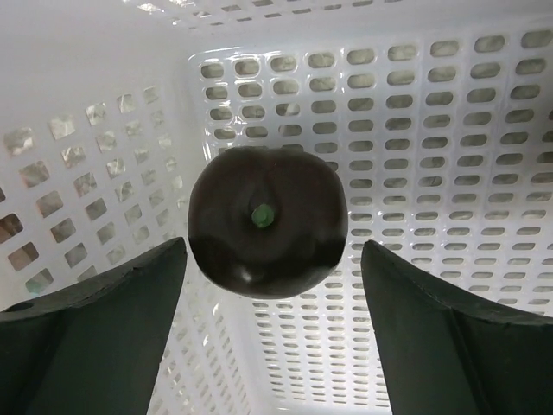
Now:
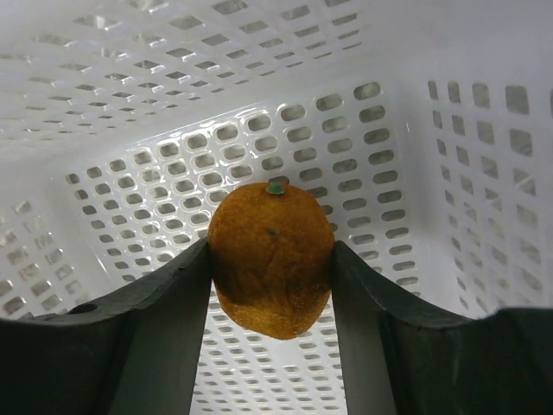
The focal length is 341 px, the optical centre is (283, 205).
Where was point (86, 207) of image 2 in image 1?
[214, 111]
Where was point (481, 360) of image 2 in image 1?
on the gripper
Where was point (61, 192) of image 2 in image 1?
[189, 86]
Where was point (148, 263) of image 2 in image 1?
hidden
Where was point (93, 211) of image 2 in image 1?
[222, 116]
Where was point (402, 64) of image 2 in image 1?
out of view
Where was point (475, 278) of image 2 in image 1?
out of view
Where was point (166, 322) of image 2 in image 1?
on the gripper
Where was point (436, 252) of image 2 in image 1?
out of view
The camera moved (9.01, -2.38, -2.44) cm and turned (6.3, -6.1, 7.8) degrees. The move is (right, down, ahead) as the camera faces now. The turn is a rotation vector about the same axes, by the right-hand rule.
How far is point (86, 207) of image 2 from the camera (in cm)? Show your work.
Same point in image 1: (214, 111)
Lens distortion: small
With the camera's turn undone = (214, 111) rotated by (-6.3, 6.1, -7.8) degrees = (243, 159)
Shift in x = 243 − 86 = 157 px
Pixels from centre = 243 − 283 = -40 px
Depth = (focal length × move right − pixels from centre × move ahead) / shift = (341 × 9.01 − (-40) × (-2.44)) / 157 = (3072.41 − 97.6) / 157 = 2974.81 / 157 = 18.9 cm
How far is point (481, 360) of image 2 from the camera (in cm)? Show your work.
Same point in image 1: it moves with the camera, so can't triangulate
Depth ≈ 4.0 cm
